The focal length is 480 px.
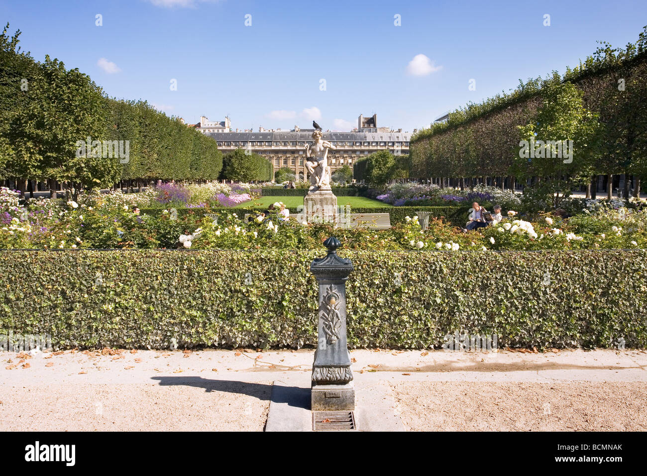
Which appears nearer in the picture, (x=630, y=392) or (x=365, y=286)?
(x=630, y=392)

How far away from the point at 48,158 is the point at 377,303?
1667cm

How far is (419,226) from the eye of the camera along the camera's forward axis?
7.58 meters

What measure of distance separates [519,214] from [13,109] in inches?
746

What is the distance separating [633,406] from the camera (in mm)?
4176

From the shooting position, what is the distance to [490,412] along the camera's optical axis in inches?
160

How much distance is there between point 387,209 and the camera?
19047mm

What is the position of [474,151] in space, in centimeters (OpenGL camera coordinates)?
(999, 571, -3192)

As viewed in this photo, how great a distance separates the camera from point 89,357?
5.46m

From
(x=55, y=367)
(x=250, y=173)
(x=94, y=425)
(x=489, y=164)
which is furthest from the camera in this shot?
(x=250, y=173)

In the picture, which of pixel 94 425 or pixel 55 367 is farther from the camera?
pixel 55 367

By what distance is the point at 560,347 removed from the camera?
578cm

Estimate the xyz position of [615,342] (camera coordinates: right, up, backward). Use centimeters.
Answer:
(347, -124, -574)

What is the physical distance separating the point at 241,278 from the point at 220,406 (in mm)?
1738

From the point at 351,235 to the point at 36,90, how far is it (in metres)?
16.0

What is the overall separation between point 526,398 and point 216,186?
1115 inches

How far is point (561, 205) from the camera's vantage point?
1628 centimetres

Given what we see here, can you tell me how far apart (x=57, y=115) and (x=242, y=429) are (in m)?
17.3

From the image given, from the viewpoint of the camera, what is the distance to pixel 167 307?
5641 mm

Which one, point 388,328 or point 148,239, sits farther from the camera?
point 148,239

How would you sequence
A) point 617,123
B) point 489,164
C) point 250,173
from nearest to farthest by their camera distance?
point 617,123 → point 489,164 → point 250,173
